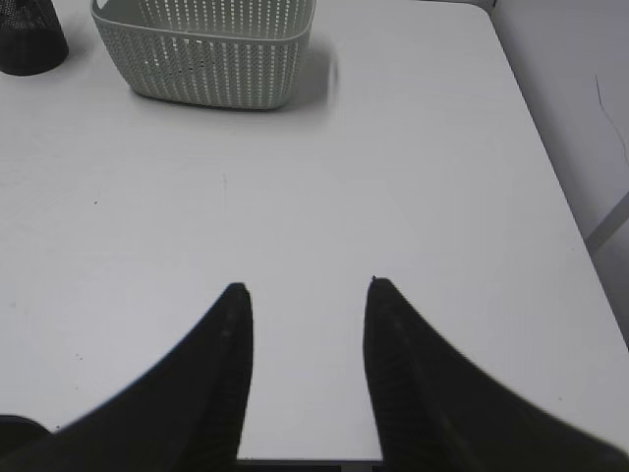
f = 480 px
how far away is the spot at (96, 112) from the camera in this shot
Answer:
49 centimeters
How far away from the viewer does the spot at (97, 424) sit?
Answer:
6 centimeters
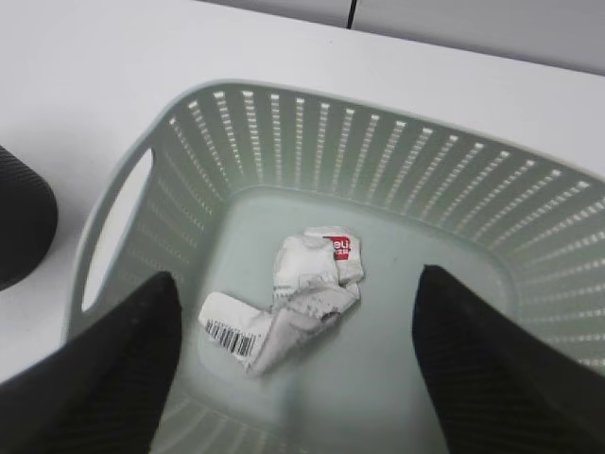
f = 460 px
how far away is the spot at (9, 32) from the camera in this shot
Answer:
28 centimeters
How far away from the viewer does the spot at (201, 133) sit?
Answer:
19 centimeters
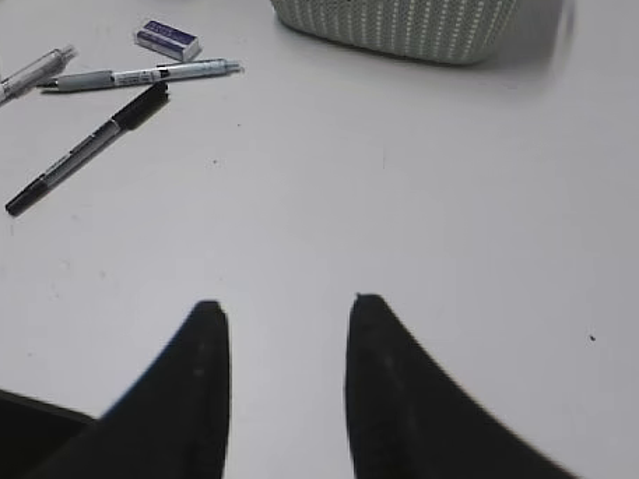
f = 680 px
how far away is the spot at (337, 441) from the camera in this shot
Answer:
34 centimeters
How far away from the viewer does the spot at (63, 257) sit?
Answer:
40 centimeters
